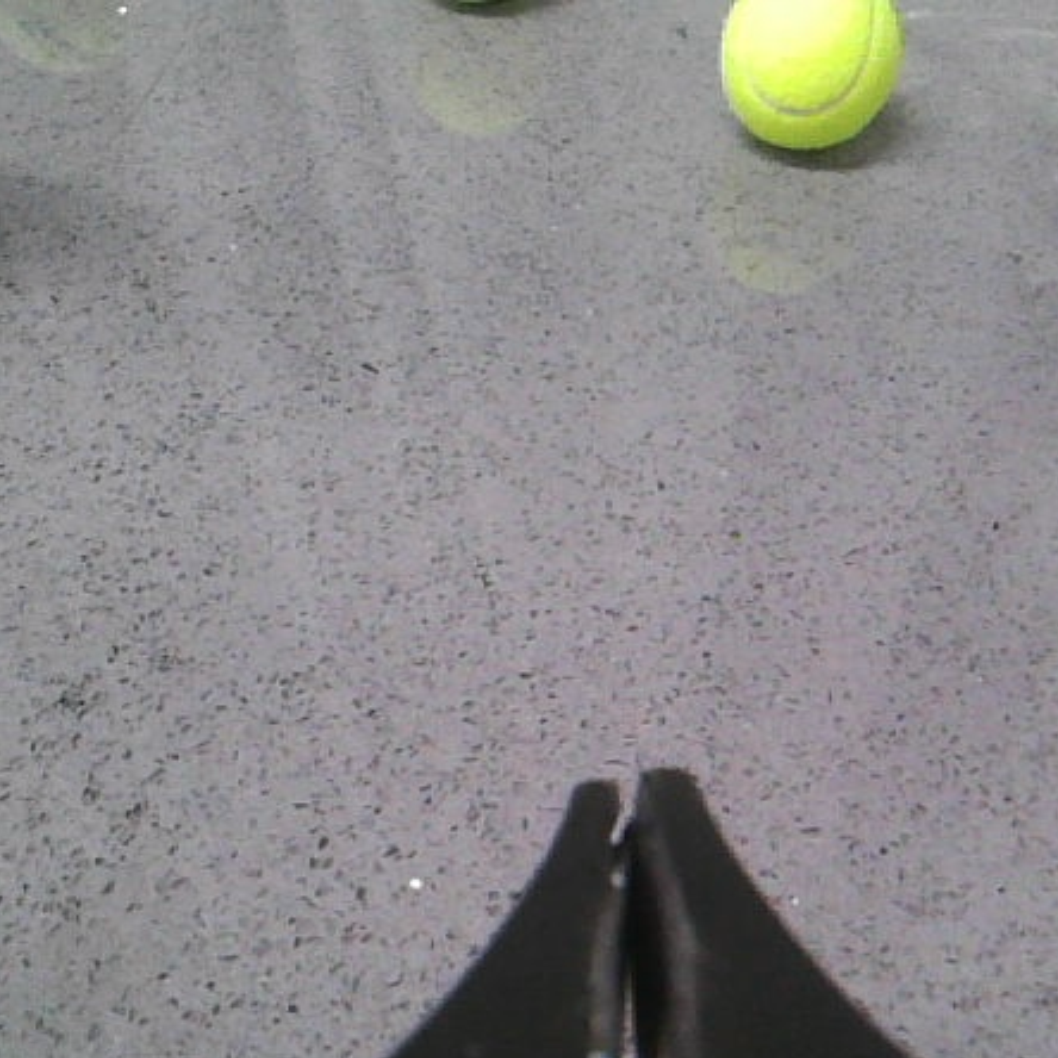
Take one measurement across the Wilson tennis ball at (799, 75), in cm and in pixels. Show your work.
Real size ≈ 6.4 cm
Endpoints: (723, 75), (897, 75)
Apparent size = 897 - 723 = 174 px
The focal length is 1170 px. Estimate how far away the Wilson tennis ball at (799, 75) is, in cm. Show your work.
Distance = focal length · real size / apparent size = 1170 · 6.4 / 174 = 43.0 cm
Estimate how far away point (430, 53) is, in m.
0.497
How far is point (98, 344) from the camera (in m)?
0.359
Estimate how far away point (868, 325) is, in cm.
38.9
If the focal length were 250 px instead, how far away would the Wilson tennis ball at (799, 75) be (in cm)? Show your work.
Distance = focal length · real size / apparent size = 250 · 6.4 / 174 = 9.2 cm
